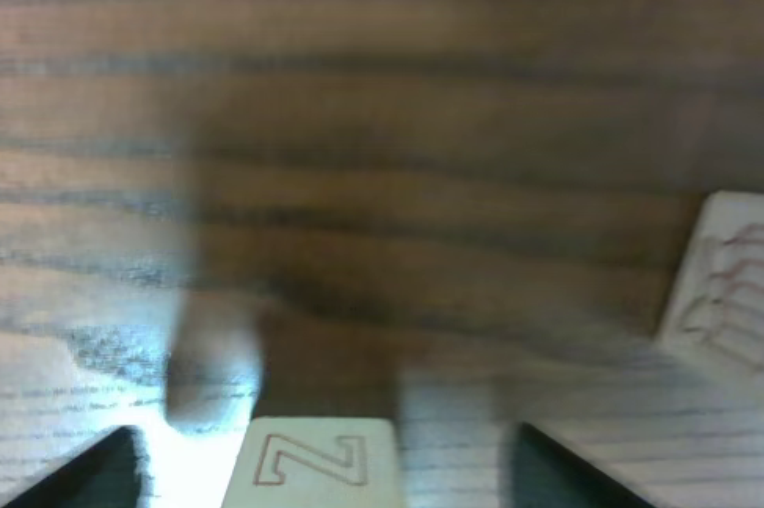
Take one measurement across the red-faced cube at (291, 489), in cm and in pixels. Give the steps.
Real size ~ 2.8 cm
Edge pixels: (228, 489), (400, 489)
Size in pixels = 400 - 228 = 172 px
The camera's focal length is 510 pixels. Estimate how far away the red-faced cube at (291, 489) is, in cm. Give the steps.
Distance = focal length * real size / size in pixels = 510 * 2.8 / 172 = 8.3 cm
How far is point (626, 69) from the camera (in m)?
0.088
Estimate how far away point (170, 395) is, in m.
0.106
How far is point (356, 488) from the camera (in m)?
0.083
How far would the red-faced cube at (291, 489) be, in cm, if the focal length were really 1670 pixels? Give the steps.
Distance = focal length * real size / size in pixels = 1670 * 2.8 / 172 = 27.2 cm
